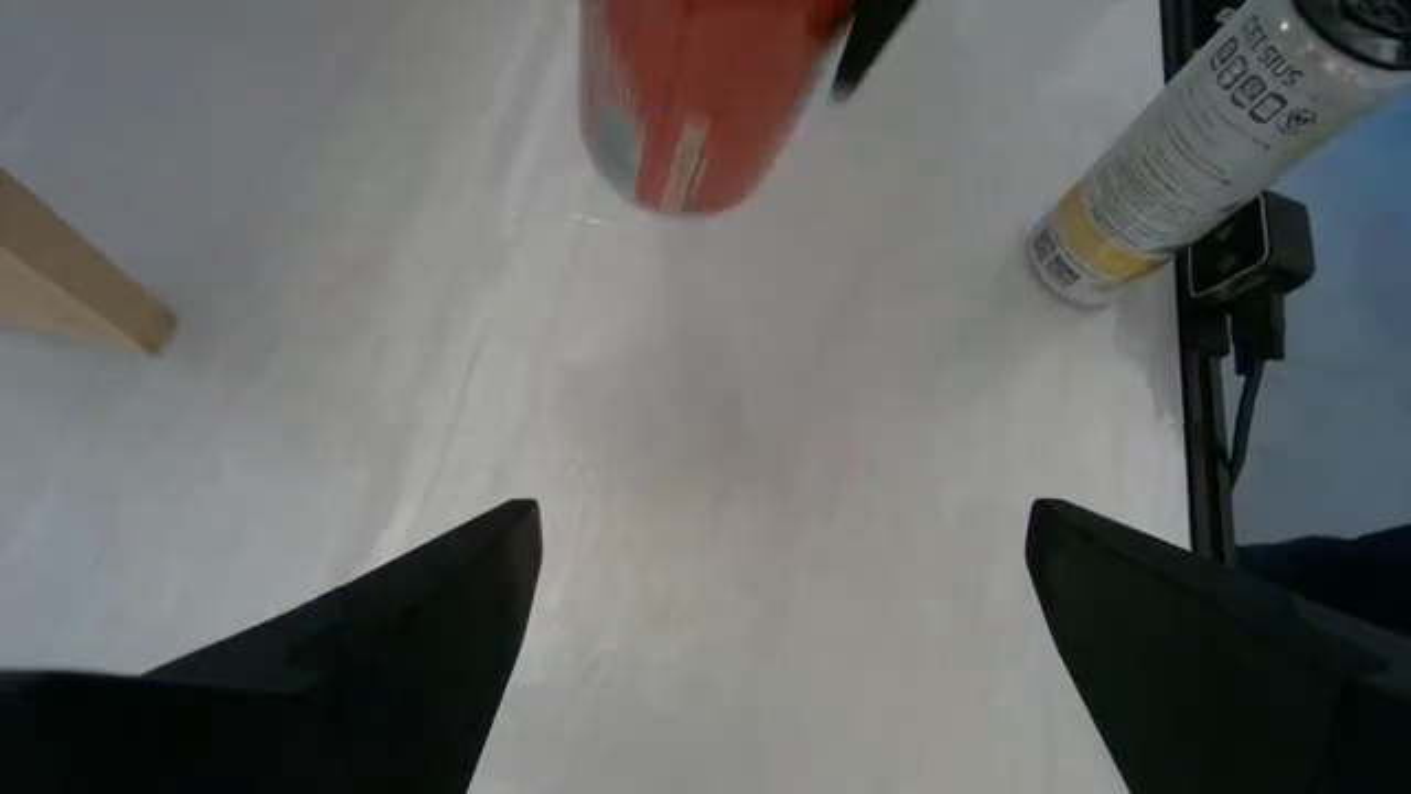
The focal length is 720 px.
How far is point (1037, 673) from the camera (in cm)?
29.4
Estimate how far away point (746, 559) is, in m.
0.293
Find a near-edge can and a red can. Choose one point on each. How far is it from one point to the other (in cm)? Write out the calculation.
Near-edge can: at (1301, 65), depth: about 23.0 cm
Red can: at (697, 65), depth: about 15.3 cm
Offset in the image plane: about 19.9 cm
Depth offset = 23.0 - 15.3 = 7.7 cm
Total distance = sqrt(offset in the image plane^2 + depth offset^2) = sqrt(19.9^2 + 7.7^2) = 21.3 cm
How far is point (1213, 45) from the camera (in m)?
0.256
